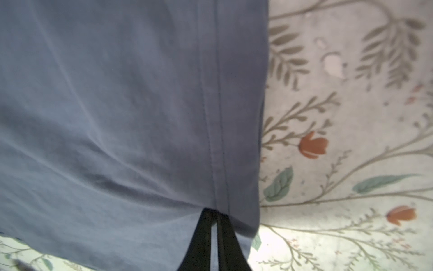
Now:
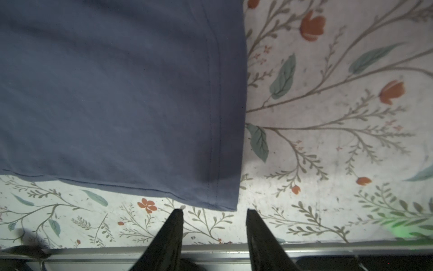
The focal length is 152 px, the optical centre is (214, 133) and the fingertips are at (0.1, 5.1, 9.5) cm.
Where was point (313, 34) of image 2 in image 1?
[314, 153]
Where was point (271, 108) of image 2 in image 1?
[265, 209]
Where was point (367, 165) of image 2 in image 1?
[368, 270]
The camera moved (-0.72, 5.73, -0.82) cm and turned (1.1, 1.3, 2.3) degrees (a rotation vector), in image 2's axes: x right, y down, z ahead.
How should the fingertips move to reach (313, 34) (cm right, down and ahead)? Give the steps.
Same point in image 1: (314, 153)
Lens distortion: small
Corrected for the turn = (314, 153) rotated by (-1.1, -1.3, -2.3) degrees = (310, 152)
Disparity in y = 152 - 34 = 118 px
Pixels from centre = 152 - 133 = 19 px
Depth = (focal length * move down - pixels from centre * move ahead) / disparity = (152 * 5.73 - 19 * (-0.82)) / 118 = (870.96 - (-15.58)) / 118 = 886.54 / 118 = 7.5 cm
Right of the camera: about 4.9 cm
Down from the camera: about -4.6 cm
Offset = (right, down, depth) - fingertips = (4.9, -4.6, 7.5) - (0.1, 5.1, 9.5) = (4.8, -9.7, -2.0) cm
Between the fingers? no
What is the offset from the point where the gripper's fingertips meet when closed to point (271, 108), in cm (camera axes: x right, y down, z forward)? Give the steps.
Same point in image 1: (265, 209)
Lens distortion: small
Corrected for the turn = (265, 209) rotated by (-1.1, -1.3, -2.3) degrees = (265, 210)
Disparity in y = 210 - 108 = 102 px
Pixels from centre = 210 - 133 = 77 px
Depth = (focal length * move down - pixels from centre * move ahead) / disparity = (152 * 5.73 - 77 * (-0.82)) / 102 = (870.96 - (-63.14)) / 102 = 934.1 / 102 = 9.2 cm
Right of the camera = (x - centre x) * depth / focal length = (271 - 214) * 9.2 / 152 = 3.4 cm
Down from the camera = (y - centre y) * depth / focal length = (108 - 133) * 9.2 / 152 = -1.5 cm
Offset = (right, down, depth) - fingertips = (3.4, -1.5, 9.2) - (0.1, 5.1, 9.5) = (3.3, -6.6, -0.3) cm
Between the fingers? no
